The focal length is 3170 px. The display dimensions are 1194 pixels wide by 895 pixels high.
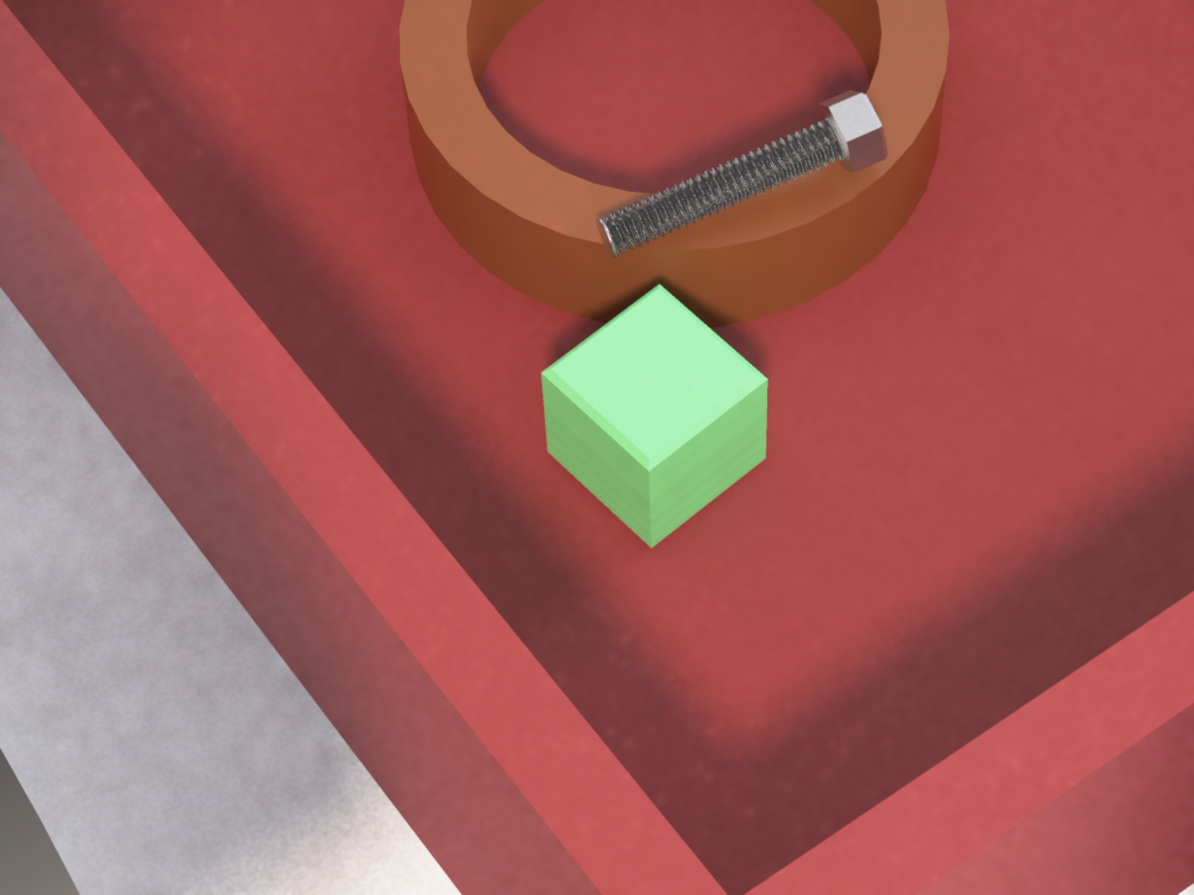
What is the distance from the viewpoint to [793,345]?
0.571 metres

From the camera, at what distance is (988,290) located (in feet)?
1.890

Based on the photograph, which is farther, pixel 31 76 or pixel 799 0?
pixel 799 0

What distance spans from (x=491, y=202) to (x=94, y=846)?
13.2cm

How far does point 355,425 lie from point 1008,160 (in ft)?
0.435

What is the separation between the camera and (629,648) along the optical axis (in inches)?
21.18

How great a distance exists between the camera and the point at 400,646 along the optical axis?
0.460 metres

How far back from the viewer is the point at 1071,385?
0.564 meters

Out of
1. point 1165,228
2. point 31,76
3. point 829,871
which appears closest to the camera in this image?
point 829,871

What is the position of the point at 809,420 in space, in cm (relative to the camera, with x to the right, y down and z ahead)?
(3.8, -0.5, 56.2)

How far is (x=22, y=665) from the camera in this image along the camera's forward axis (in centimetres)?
54.3

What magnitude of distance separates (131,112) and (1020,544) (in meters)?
0.190

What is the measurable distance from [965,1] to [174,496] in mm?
184

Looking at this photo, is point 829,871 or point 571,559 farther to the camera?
point 571,559

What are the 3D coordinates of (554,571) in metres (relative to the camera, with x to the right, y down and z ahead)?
(-0.007, 0.021, 0.547)

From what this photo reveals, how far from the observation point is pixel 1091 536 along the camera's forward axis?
0.547m

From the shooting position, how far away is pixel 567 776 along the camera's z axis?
445 millimetres
